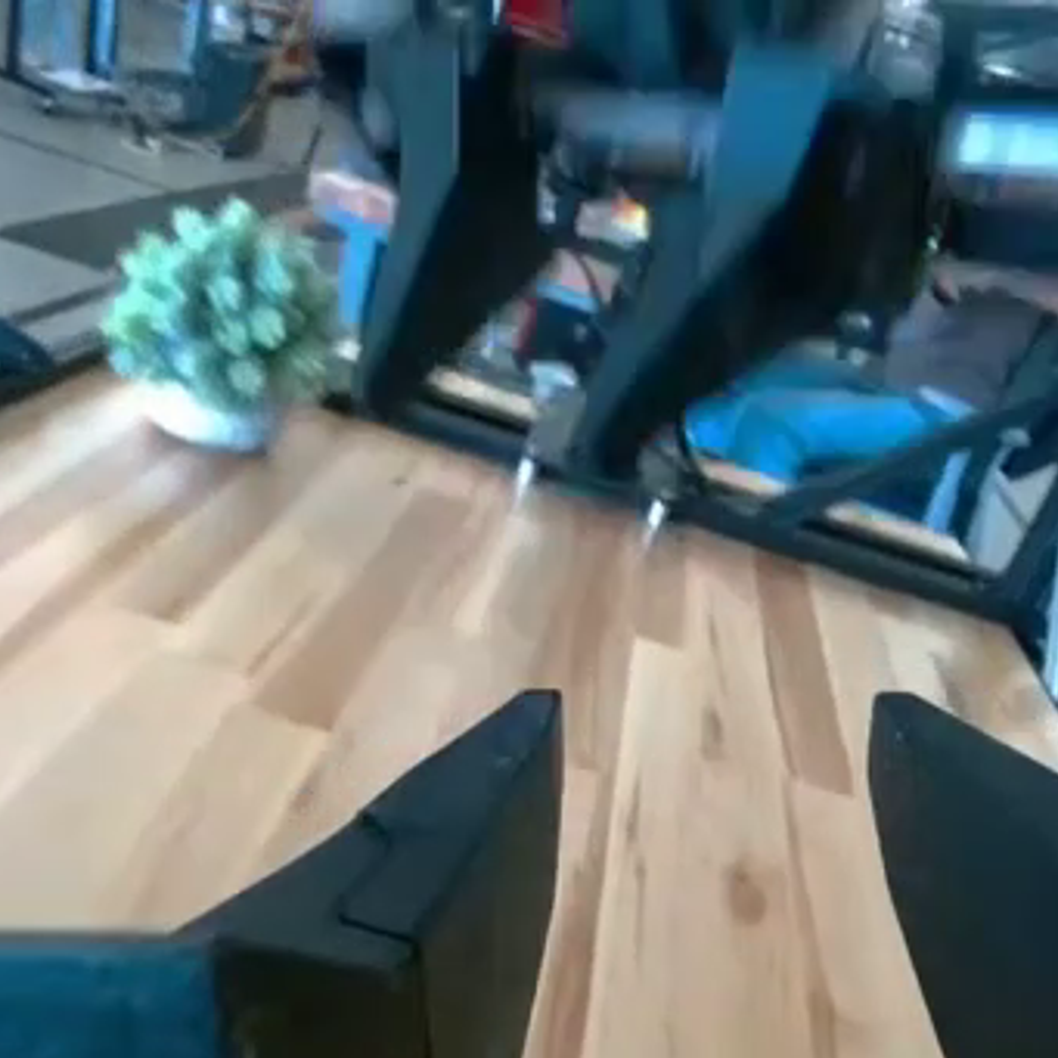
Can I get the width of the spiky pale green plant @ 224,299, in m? Roughly 0.132 m.
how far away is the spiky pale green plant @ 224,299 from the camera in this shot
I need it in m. Roughly 0.590 m.
